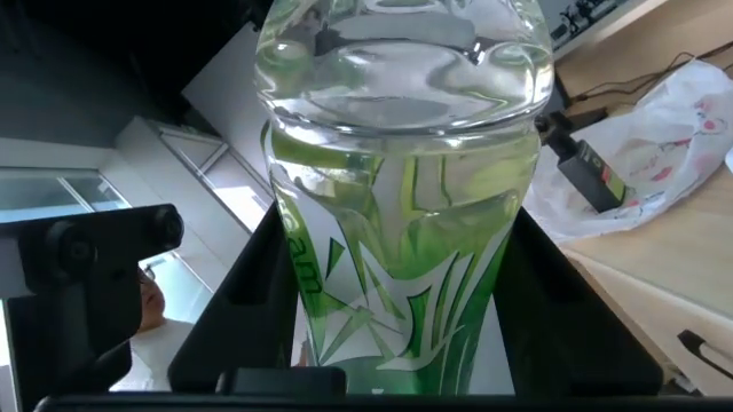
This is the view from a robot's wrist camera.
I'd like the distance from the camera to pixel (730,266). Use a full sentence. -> Relative to the camera, pixel (730,266) sits at a depth of 31.1 cm.
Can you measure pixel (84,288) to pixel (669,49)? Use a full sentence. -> Between pixel (84,288) and pixel (669,49), the distance is 106.9 cm.
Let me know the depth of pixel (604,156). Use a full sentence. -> Pixel (604,156) has a depth from the camera of 66.7 cm.
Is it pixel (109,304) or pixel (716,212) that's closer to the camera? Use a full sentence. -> Checking pixel (109,304) against pixel (716,212), the one with less depth is pixel (109,304).
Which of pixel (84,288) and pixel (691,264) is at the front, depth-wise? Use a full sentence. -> Between pixel (84,288) and pixel (691,264), the one that comes first in depth is pixel (84,288).
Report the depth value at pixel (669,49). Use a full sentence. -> The distance between the lens and pixel (669,49) is 79.3 cm.
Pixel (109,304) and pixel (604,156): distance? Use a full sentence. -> The vector from pixel (109,304) to pixel (604,156) has a length of 75.2 cm.
